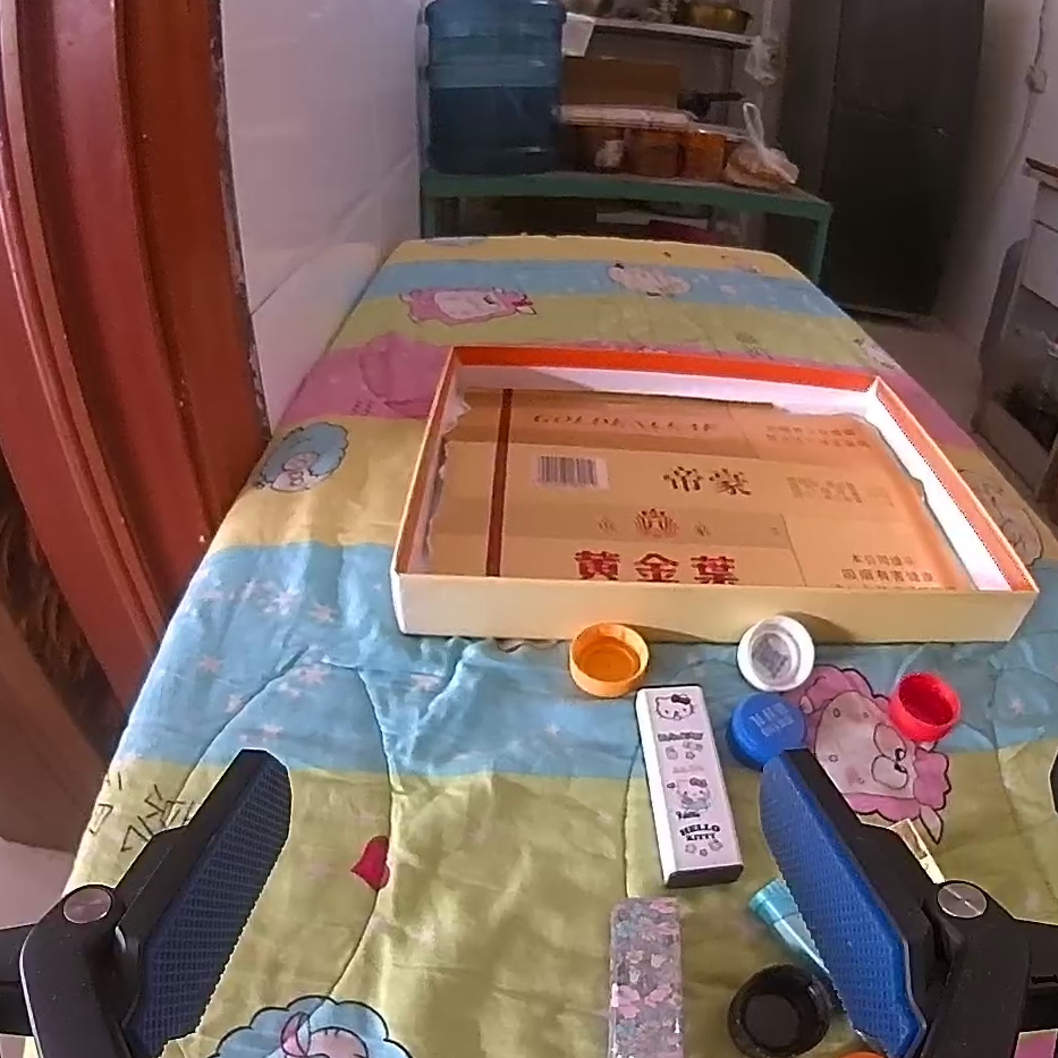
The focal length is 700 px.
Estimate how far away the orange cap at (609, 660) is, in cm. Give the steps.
Actual span ≈ 3.3 cm
Endpoints: (568, 660), (649, 660)
Span in pixels = 649 − 568 = 81 px
Depth = focal length × actual span ÷ span in pixels = 700 × 3.3 ÷ 81 = 28.5 cm
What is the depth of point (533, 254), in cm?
74.5
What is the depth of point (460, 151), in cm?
117.2
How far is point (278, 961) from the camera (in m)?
0.182
